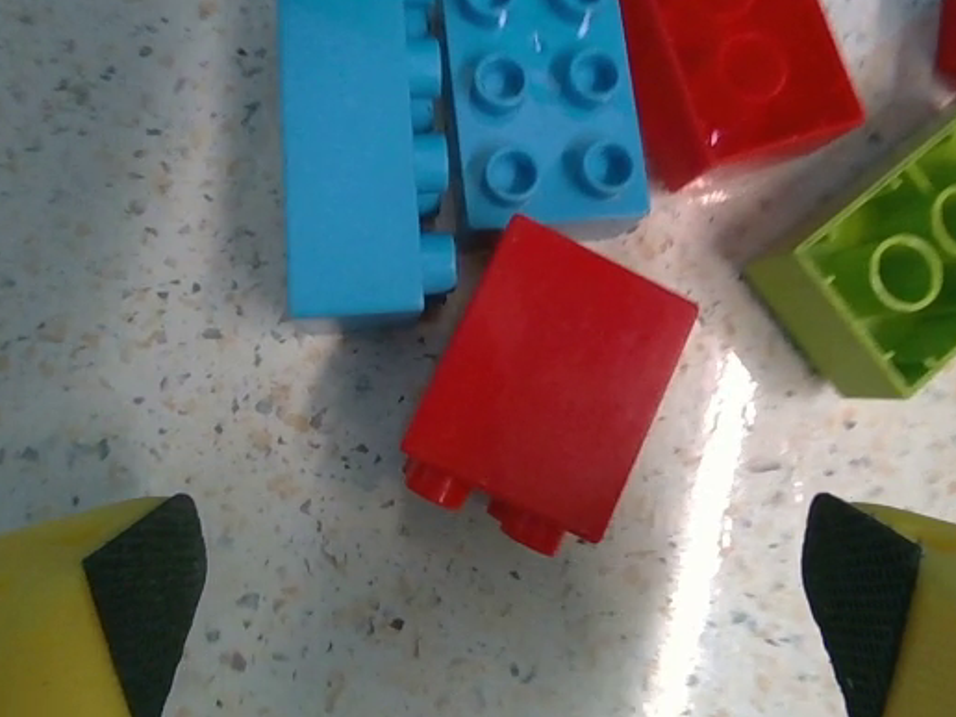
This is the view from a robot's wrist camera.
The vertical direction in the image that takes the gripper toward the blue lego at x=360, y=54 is up.
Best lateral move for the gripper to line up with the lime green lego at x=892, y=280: right.
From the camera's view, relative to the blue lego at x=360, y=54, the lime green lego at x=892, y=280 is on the right.
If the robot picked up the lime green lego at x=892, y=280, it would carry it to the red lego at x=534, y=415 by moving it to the left in the frame.
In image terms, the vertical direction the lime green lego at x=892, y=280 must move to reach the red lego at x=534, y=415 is down.
